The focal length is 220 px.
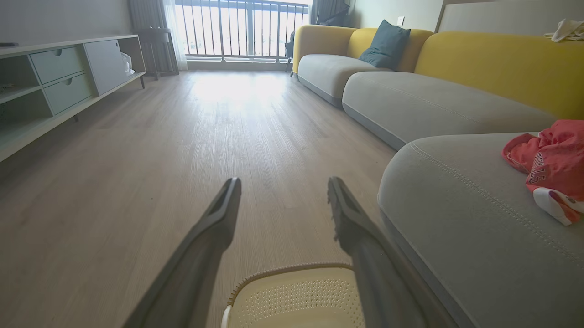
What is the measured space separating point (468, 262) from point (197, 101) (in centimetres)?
197.5

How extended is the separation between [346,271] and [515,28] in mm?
1693

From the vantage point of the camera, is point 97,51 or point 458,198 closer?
point 458,198

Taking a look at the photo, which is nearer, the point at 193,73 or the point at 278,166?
the point at 278,166

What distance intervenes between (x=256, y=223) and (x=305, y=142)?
26.31 inches

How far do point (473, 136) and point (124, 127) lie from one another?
68.02 inches

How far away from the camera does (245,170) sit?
103.9 centimetres

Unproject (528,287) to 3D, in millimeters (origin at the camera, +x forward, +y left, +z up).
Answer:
(331, -381, -210)

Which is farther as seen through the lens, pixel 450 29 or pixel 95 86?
pixel 450 29

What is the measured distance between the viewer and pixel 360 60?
197.4cm

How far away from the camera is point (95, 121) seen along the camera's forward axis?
56.17 inches

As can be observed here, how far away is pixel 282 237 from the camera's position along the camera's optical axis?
72.1 cm

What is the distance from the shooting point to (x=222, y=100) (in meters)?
1.95

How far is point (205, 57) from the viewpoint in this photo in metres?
3.06

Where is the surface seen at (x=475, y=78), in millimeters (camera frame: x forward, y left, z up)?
(1224, -1045, 450)

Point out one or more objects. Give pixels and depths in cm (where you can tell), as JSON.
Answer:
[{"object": "long yellow-backed sofa", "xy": [456, 68], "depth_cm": 132.5}, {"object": "clothing", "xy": [550, 164]}]

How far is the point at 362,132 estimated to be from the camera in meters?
1.49

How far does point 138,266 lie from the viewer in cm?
61.2
